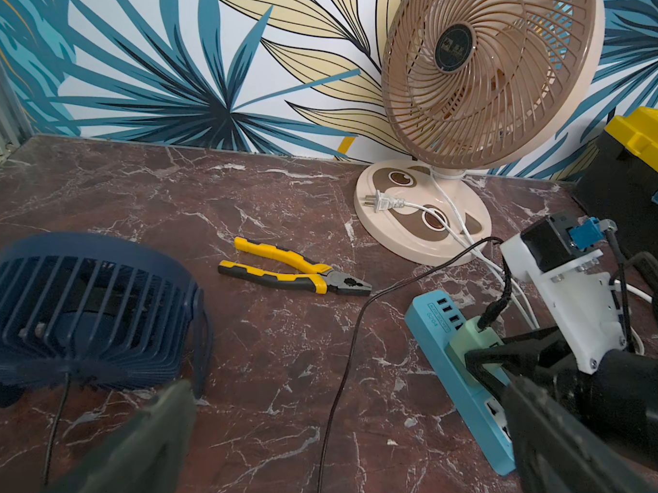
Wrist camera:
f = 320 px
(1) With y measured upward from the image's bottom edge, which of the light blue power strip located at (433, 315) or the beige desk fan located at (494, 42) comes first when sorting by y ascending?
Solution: The light blue power strip
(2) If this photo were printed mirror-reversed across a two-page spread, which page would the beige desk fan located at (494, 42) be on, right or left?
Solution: Left
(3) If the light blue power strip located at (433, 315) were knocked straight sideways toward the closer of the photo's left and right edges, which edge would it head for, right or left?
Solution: Right
